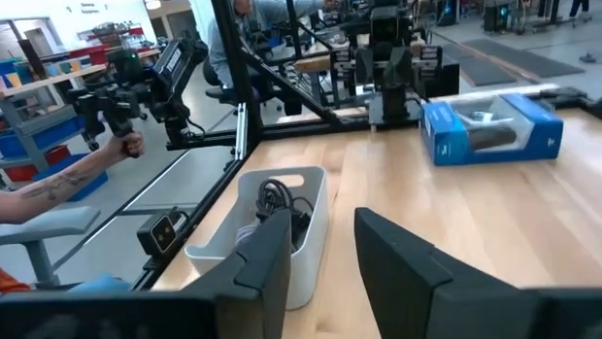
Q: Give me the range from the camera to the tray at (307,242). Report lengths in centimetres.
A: 32.4
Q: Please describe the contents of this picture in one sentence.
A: A robot's dark gripper fingers extend over a light wooden table holding a white bin of cables and a blue package with a clear window, with robotic equipment and people in a workshop beyond.
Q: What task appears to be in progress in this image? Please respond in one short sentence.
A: The robot appears to be handling items on a tabletop, possibly the cables in the white bin or the blue package.
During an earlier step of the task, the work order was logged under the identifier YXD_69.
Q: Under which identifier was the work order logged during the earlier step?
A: The identifier was YXD_69.
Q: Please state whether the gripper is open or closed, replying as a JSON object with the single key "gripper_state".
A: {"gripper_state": "open"}
